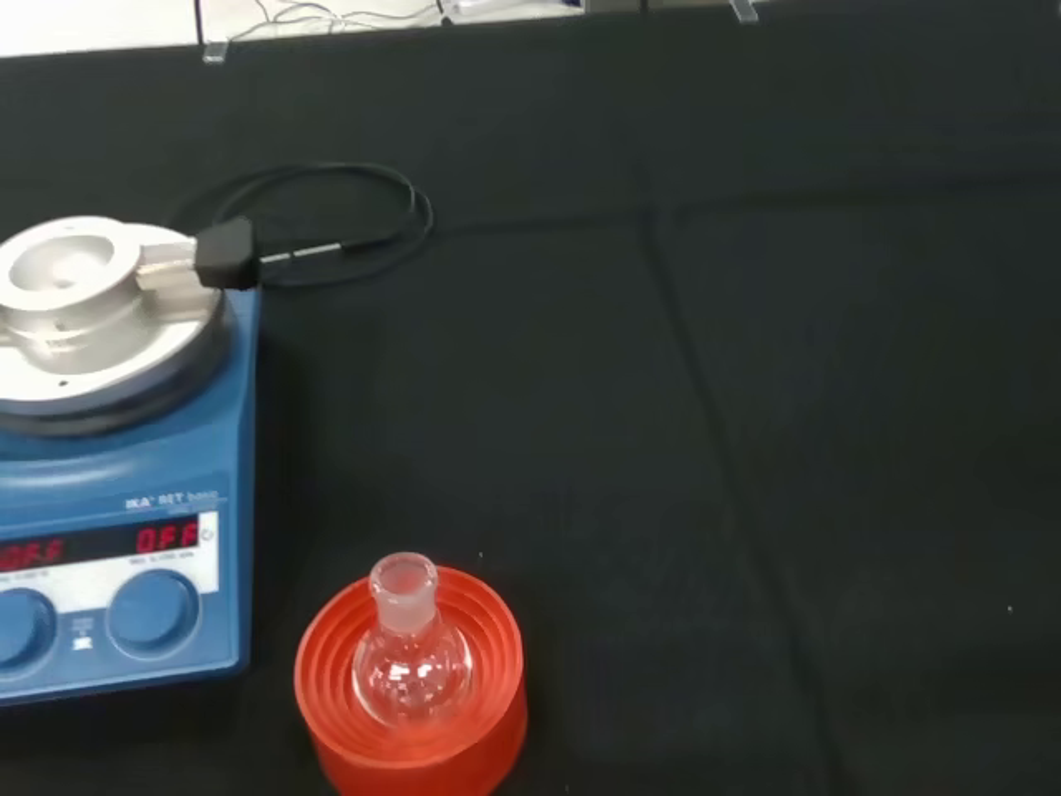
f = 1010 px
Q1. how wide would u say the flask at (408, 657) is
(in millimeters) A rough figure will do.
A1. 44mm

